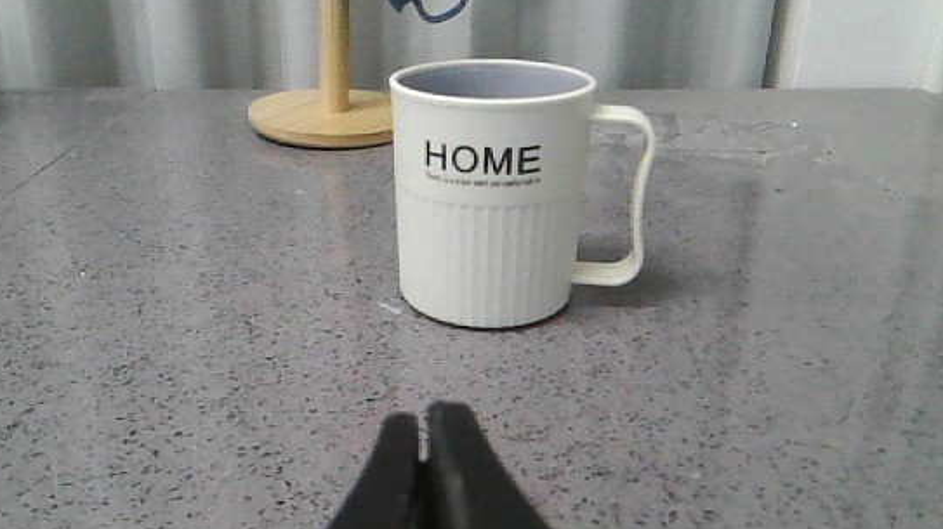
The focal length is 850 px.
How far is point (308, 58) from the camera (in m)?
0.787
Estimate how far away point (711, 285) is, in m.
0.392
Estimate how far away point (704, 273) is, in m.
0.404
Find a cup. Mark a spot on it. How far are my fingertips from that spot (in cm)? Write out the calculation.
Where the fingertips would meet: pixel (435, 472), depth ≈ 11.7 cm
Cup: pixel (490, 129), depth ≈ 31.3 cm
Ahead = object depth - fingertip depth = 31.3 - 11.7 = 19.6 cm
Right of the fingertips ≈ 2.5 cm
Down from the fingertips ≈ -7.2 cm
Distance = √(ahead² + right² + down²) = √(19.6² + 2.5² + (-7.2)²) = 21.0 cm
